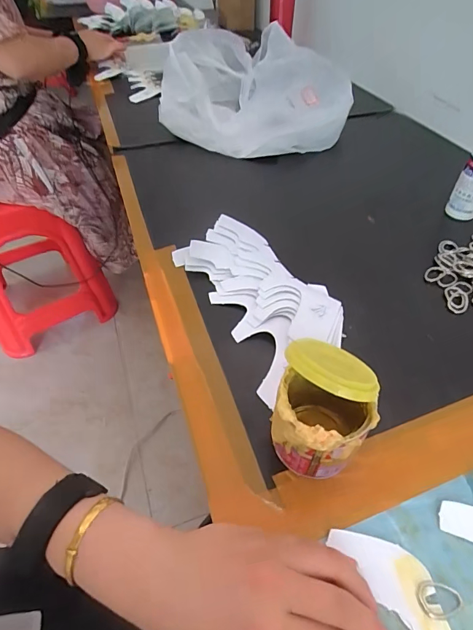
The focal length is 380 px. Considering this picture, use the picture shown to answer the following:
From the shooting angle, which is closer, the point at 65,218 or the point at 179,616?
the point at 179,616

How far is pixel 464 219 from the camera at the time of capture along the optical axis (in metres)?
0.519

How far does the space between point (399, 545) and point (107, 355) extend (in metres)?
1.092

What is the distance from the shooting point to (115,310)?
4.369 ft

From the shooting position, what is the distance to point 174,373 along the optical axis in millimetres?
368

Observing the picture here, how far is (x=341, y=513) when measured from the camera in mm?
272

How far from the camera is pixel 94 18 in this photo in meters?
1.223

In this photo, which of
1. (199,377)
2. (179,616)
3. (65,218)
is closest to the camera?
(179,616)

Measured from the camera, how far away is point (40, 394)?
114.0cm

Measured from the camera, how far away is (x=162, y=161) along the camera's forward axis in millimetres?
693

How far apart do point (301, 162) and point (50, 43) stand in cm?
59.0

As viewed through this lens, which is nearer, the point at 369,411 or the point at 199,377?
the point at 369,411

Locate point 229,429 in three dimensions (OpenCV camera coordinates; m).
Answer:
(-0.006, 0.099, 0.326)

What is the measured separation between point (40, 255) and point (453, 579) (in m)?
1.522

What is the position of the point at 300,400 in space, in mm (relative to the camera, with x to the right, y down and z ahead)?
(52, 70, 309)

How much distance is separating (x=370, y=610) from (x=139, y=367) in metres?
1.037

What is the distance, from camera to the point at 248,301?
409 millimetres

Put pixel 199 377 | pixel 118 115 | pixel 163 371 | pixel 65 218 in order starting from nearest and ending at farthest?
pixel 199 377, pixel 118 115, pixel 65 218, pixel 163 371

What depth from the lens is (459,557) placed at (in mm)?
254

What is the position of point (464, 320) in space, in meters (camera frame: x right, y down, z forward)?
(0.243, 0.006, 0.403)

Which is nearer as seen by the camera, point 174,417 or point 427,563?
point 427,563

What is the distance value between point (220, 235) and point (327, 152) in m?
0.325

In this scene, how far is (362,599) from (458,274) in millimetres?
358
